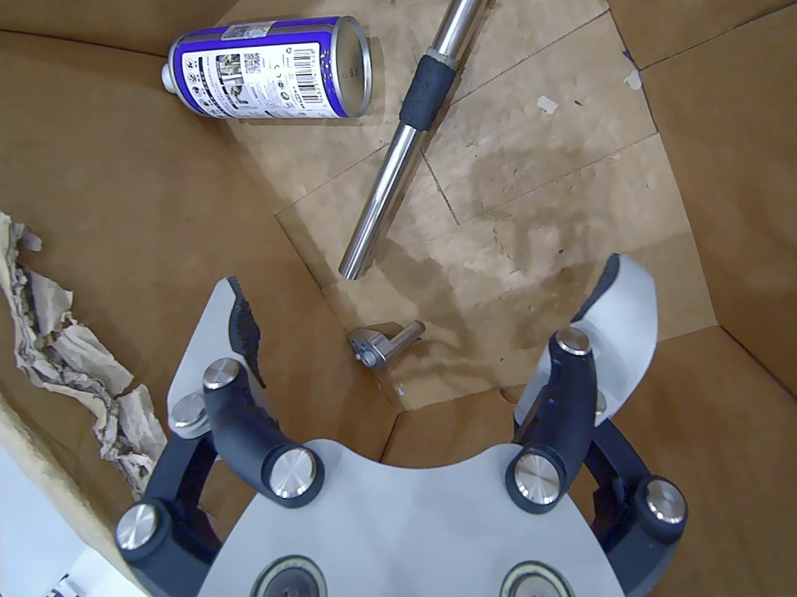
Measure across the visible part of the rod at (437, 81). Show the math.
True span ≈ 1.8 cm
Edges: (416, 72), (450, 87)
Span in pixels = √((450 - 416)² + (87 - 72)²) = 37 px
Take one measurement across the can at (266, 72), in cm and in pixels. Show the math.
True span ≈ 4.6 cm
Edges: (265, 21), (267, 119)
Span in pixels = √((267 - 265)² + (119 - 21)²) = 98 px
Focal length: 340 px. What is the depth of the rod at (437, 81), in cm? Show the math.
Distance = focal length × true span / span in pixels = 340 × 1.8 / 37 = 16.5 cm
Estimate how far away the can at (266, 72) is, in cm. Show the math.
Distance = focal length × true span / span in pixels = 340 × 4.6 / 98 = 16.0 cm
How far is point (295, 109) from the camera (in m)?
0.17
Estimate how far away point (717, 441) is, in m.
0.13
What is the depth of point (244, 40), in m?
0.15
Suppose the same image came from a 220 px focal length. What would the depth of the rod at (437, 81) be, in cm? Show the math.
Distance = focal length × true span / span in pixels = 220 × 1.8 / 37 = 10.7 cm
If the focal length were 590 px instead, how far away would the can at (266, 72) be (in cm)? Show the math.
Distance = focal length × true span / span in pixels = 590 × 4.6 / 98 = 27.7 cm
